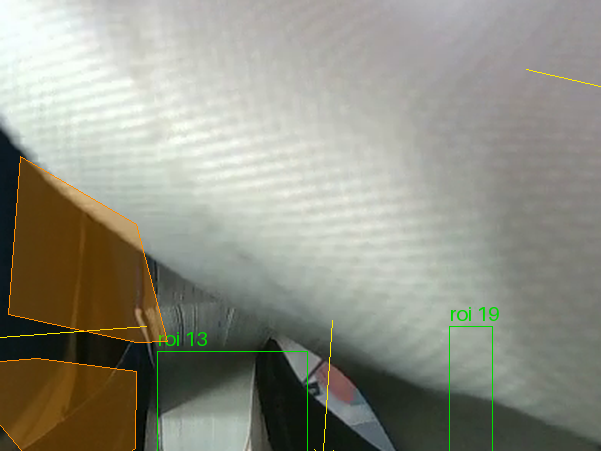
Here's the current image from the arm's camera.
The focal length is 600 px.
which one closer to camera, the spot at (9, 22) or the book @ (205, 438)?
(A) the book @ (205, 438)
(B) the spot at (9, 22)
(B)
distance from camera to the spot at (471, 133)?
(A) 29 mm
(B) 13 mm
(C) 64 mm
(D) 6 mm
(C)
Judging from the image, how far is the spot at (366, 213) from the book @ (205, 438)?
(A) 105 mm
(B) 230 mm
(A)
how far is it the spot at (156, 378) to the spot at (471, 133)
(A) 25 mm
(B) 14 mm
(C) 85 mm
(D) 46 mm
(C)
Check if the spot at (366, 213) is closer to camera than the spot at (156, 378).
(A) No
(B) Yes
(B)
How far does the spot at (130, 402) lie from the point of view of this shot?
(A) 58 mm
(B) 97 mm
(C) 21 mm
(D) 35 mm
(B)
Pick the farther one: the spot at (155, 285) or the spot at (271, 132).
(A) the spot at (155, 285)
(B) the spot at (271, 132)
(A)
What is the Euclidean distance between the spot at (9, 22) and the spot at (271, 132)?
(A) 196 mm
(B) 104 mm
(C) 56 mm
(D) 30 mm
(D)
